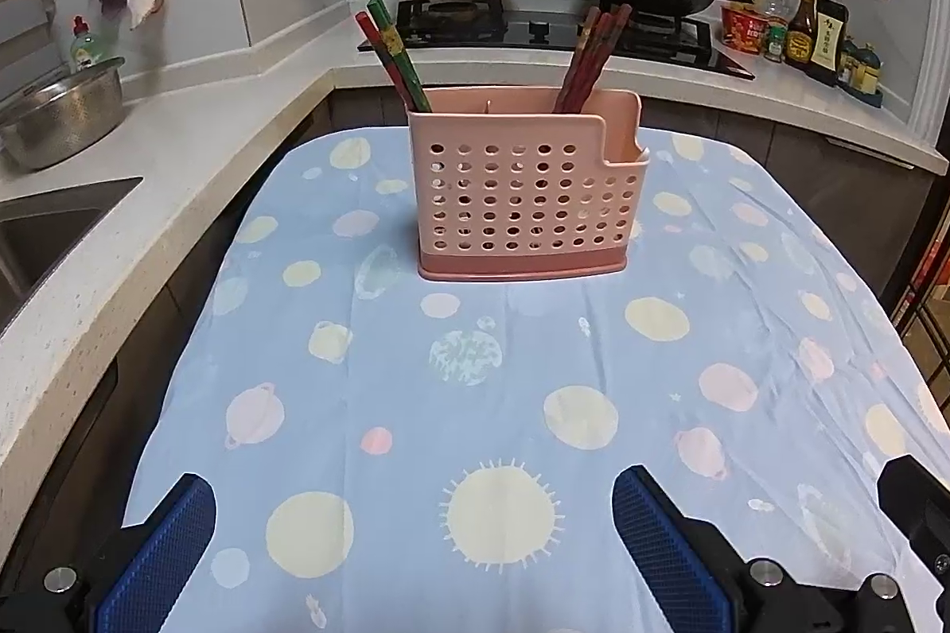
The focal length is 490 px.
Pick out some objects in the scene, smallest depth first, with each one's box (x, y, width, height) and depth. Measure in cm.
1. chopstick: [563, 4, 70, 110]; 31.5 cm
2. pink plastic basket: [408, 86, 240, 195]; 34.1 cm
3. dish soap bottle: [70, 15, 40, 56]; 68.8 cm

